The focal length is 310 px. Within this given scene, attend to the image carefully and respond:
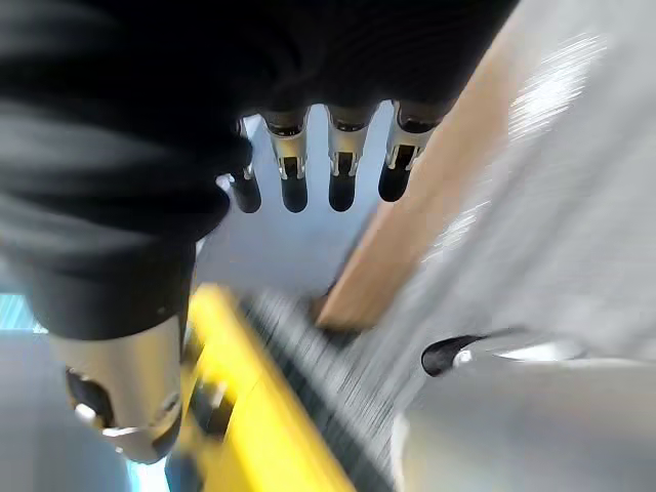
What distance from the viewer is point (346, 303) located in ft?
2.14

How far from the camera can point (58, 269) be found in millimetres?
65

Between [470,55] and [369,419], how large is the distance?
700 millimetres

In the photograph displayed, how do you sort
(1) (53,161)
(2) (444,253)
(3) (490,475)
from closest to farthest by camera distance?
(1) (53,161) → (3) (490,475) → (2) (444,253)

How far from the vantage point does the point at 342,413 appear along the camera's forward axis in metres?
0.69

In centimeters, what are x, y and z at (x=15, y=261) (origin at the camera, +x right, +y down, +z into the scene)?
(-6.3, 0.1, 6.3)

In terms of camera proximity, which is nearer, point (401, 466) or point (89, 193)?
point (89, 193)

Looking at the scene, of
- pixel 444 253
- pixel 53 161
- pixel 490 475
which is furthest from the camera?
pixel 444 253

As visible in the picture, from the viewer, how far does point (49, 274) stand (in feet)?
0.22

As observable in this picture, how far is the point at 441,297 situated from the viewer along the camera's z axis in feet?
2.01

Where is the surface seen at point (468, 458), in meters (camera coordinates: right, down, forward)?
(0.082, 0.111, 0.170)

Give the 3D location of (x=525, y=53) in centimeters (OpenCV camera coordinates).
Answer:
(38.7, -38.2, 57.7)

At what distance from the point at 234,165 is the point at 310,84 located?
0.02 metres

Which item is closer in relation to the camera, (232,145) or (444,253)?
(232,145)

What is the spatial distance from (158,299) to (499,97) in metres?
0.72

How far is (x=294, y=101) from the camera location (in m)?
0.07

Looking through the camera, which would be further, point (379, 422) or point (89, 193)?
point (379, 422)

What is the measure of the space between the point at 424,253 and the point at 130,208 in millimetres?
659

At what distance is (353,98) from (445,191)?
0.61 metres

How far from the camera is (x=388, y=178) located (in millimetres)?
163

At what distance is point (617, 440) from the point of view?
13.5cm

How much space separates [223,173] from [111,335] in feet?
0.19

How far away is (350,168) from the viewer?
149 millimetres
